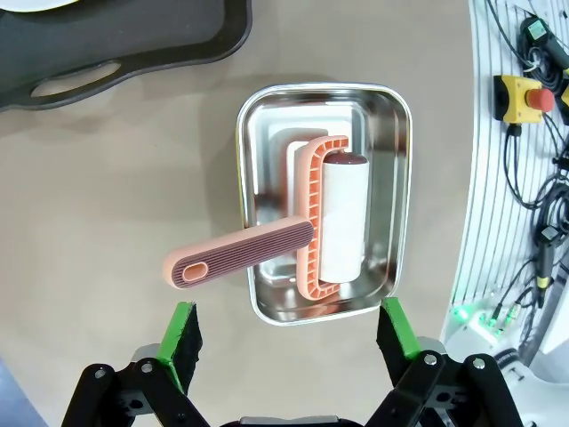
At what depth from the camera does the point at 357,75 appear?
10.06 inches

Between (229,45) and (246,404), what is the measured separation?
390mm

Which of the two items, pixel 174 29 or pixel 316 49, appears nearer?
pixel 174 29

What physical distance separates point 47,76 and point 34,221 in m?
0.134

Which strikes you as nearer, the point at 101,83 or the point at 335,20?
the point at 101,83

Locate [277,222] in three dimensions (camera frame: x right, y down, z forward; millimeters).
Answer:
(-4, 3, 224)

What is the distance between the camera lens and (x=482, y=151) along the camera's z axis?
0.473m

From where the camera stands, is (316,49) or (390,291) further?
(390,291)

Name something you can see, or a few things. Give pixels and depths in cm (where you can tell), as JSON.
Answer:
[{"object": "handle", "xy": [240, 256], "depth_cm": 20.2}, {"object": "pan", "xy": [258, 177]}]

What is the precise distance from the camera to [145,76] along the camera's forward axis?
225mm

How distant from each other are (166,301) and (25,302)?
172mm

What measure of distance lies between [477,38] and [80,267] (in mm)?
634

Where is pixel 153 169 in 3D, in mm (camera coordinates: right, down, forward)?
(-108, -41, 251)

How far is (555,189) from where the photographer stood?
0.525m

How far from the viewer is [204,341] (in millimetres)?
316

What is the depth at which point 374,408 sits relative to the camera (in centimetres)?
41.7

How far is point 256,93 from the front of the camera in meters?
0.193

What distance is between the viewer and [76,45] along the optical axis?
0.653 feet
